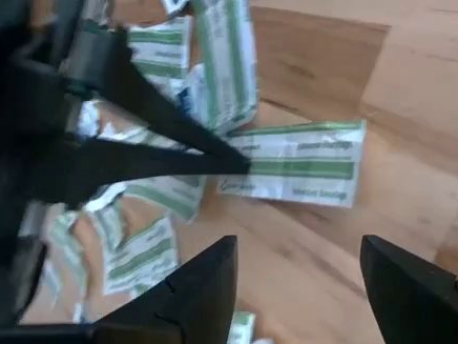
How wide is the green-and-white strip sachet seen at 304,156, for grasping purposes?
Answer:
0.034 m.
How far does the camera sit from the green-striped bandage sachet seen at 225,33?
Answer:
0.185 m.
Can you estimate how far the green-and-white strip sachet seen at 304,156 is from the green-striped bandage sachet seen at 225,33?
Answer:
0.088 m.
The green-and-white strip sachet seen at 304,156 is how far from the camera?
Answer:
0.152 m.
